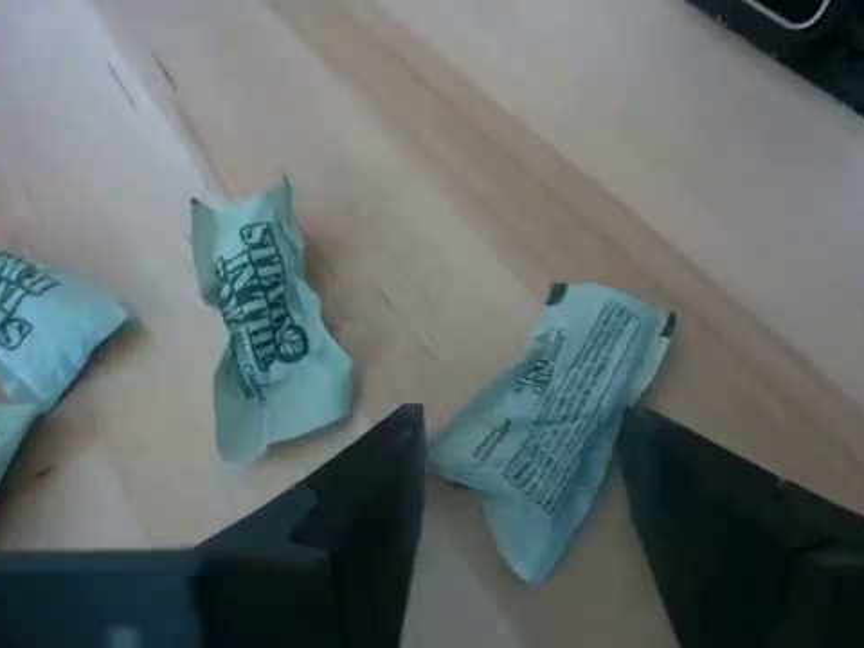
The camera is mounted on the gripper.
The stray sachet — how long is it (mm)? Leave out the unit.

53

Find the true width of the stray sachet. Give it in mm. Leave out the unit.

26

The stray sachet — depth (mm)? Leave out the unit.

108

